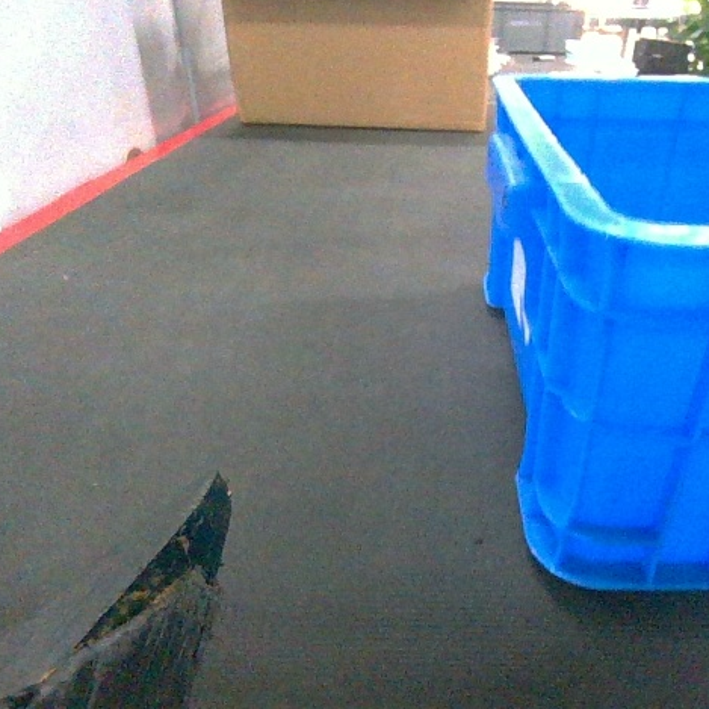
Gripper aimed at the box at 697,274, within 4 cm? (Y/N) Answer: N
The box at 697,274 is how far from the camera in centimeters? Answer: 18.6
